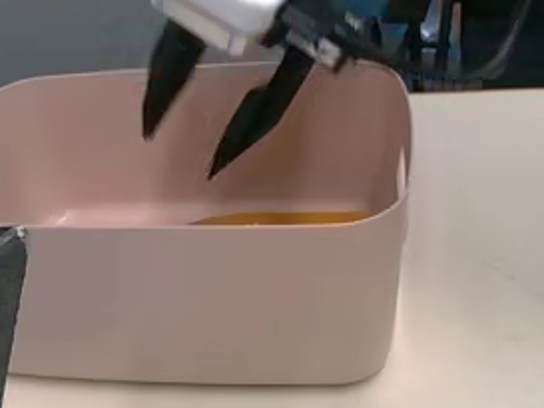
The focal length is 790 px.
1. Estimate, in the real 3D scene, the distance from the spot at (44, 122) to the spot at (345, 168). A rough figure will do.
17 centimeters.
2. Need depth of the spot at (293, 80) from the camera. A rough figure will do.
36 centimeters.
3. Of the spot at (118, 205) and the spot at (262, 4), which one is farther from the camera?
The spot at (118, 205).
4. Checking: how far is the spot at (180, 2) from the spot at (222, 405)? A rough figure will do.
17 centimeters.
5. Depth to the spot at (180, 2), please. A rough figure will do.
27 centimeters.
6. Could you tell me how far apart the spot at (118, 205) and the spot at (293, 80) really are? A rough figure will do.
15 centimeters.
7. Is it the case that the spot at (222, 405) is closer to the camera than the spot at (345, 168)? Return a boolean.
True
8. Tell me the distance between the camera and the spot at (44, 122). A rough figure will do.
44 centimeters.
